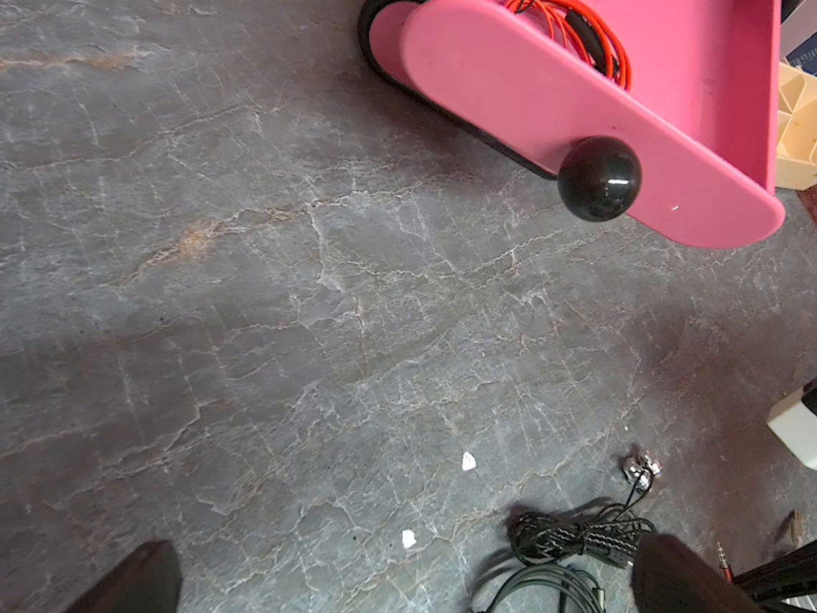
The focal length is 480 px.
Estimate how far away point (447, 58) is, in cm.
17.3
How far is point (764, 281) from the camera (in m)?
0.482
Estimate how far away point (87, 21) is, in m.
0.245
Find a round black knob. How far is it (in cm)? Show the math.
Position in the image: (601, 170)
Opposite edges: (558, 179), (640, 179)
Size in pixels = 640 − 558 = 82 px
Real size ≈ 2.9 cm
Distance from the camera = focal length × real size / size in pixels = 480 × 2.9 / 82 = 17.0 cm
